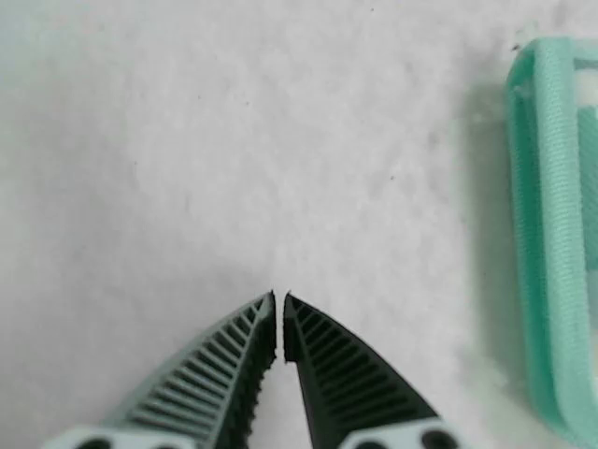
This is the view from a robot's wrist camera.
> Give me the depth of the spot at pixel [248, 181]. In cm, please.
19.4 cm
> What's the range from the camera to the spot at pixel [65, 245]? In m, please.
0.193 m
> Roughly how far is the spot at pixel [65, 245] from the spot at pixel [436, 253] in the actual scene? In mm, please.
166 mm
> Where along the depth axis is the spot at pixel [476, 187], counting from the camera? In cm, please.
18.8 cm
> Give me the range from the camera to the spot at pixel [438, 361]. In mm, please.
175 mm
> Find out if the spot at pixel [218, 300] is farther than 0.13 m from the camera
Yes
